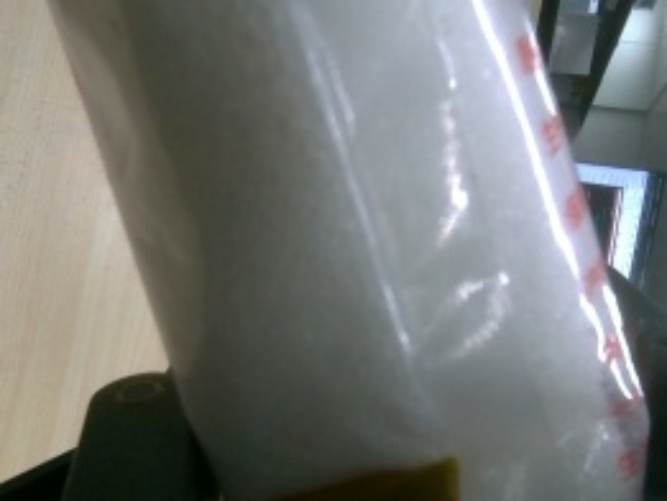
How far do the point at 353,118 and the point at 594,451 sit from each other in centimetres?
4.7

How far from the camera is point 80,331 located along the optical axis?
0.262 meters

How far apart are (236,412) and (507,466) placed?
31 millimetres

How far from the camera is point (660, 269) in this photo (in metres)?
3.382

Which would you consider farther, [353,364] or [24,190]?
[24,190]

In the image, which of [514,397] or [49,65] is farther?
[49,65]

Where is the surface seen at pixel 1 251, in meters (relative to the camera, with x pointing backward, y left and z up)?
(-0.214, 0.124, 0.000)

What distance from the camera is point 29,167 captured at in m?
0.217

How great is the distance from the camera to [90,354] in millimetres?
271

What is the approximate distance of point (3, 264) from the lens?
0.216 metres

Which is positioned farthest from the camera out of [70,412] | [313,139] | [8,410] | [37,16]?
[70,412]

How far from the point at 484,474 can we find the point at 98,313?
24.5 cm

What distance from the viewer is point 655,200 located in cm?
334.5

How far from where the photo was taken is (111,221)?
265 mm

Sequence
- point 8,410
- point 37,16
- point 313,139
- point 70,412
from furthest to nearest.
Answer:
1. point 70,412
2. point 8,410
3. point 37,16
4. point 313,139

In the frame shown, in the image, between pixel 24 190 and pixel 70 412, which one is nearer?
pixel 24 190

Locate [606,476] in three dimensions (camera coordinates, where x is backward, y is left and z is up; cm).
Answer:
(-6.3, -3.2, -2.6)

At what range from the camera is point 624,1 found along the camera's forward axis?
2.950 metres

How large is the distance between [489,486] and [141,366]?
0.282m

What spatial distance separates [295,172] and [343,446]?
0.030 m

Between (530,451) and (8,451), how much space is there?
0.799 ft

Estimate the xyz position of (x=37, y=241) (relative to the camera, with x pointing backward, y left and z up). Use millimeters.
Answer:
(-228, 118, 4)

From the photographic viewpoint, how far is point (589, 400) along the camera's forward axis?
0.205ft
